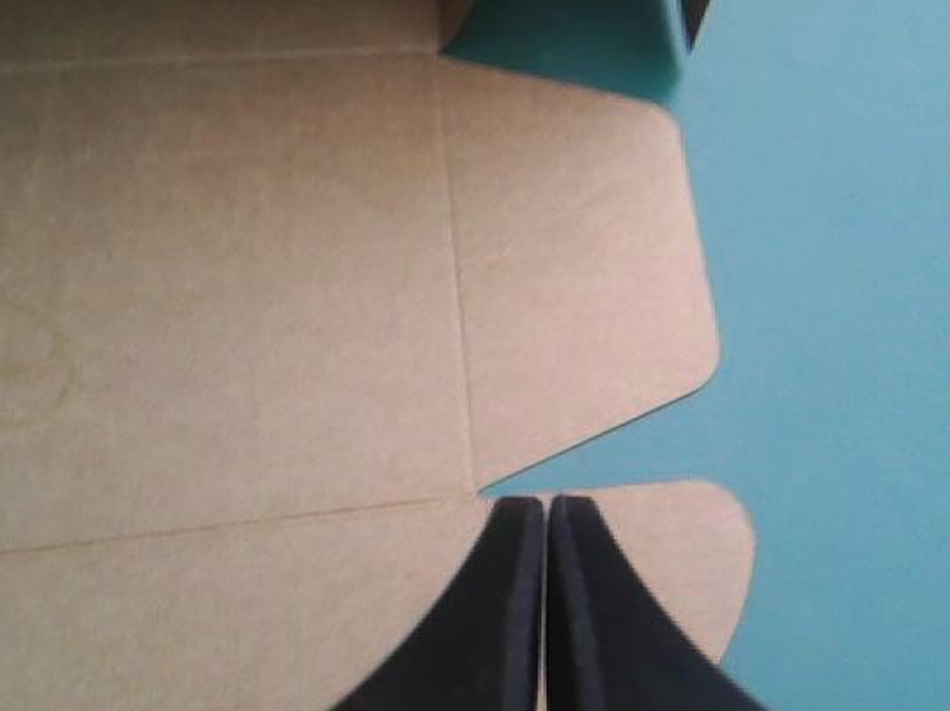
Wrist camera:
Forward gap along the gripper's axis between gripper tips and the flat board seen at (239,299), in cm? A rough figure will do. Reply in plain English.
Approx. 19 cm.
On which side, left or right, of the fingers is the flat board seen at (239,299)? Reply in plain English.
Left, no doubt.
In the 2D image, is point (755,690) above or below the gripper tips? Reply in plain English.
In the 2D image, point (755,690) is below the gripper tips.
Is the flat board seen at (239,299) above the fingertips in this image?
Yes.
